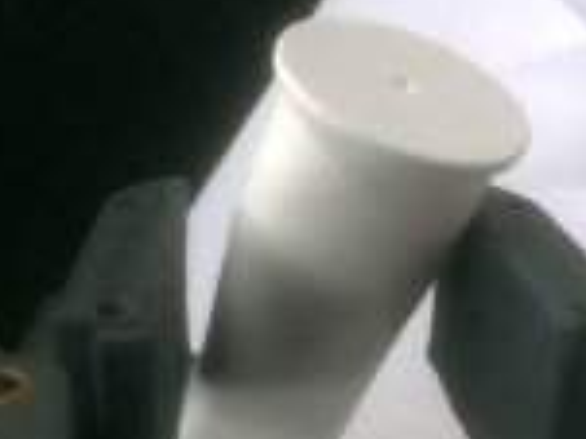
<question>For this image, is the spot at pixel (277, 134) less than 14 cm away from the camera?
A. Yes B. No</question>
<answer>A</answer>
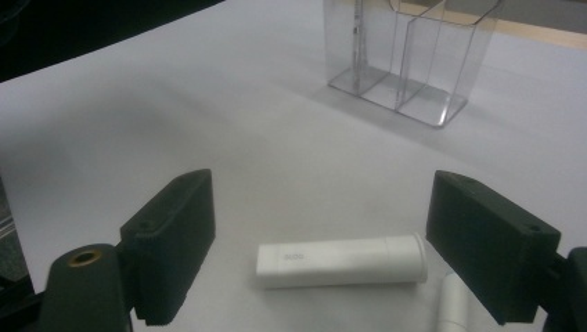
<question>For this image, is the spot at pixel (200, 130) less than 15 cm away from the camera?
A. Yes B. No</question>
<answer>B</answer>
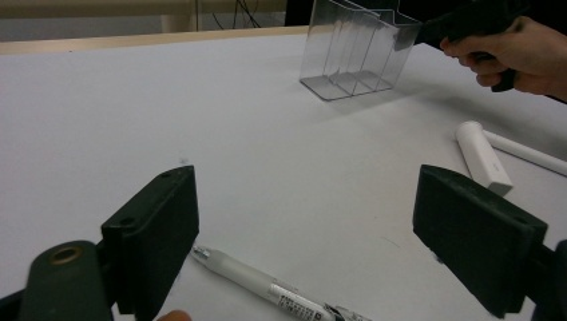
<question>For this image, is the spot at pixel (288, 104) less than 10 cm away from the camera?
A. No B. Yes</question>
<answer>A</answer>
